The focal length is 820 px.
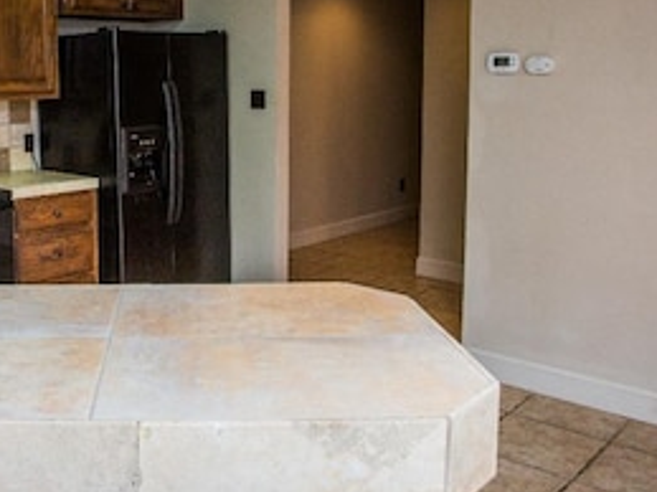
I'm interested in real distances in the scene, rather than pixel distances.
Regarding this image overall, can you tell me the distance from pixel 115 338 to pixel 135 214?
9.49ft

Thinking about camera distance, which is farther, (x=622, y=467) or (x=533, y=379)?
(x=533, y=379)

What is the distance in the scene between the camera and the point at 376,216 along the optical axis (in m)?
7.31

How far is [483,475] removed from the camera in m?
1.22

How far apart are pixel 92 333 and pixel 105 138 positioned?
2.84 metres

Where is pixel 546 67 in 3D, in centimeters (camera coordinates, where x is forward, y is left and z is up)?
(364, -89, 76)

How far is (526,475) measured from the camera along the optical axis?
3177mm

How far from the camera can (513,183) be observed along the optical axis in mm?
3832

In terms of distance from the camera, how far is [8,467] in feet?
3.32

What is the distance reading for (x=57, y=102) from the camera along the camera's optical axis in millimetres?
4210

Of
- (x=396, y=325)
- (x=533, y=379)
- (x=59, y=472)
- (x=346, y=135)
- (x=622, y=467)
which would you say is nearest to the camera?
(x=59, y=472)

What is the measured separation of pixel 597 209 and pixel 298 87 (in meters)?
3.05

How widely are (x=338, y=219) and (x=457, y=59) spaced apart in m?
1.79

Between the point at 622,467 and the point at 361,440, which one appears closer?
the point at 361,440

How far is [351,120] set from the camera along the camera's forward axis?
6802mm

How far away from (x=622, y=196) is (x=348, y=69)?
3.46 m

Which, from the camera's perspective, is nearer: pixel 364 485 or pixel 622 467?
pixel 364 485

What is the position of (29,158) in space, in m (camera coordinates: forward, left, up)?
(4.27, 1.64, 0.47)

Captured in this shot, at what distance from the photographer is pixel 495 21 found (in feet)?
12.2

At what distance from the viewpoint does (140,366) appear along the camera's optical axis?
3.98 feet

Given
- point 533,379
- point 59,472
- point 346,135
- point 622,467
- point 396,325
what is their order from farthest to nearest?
point 346,135
point 533,379
point 622,467
point 396,325
point 59,472

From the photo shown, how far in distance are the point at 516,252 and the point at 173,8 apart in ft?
7.57

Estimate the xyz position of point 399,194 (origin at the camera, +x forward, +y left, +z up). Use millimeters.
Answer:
(7576, -585, 482)
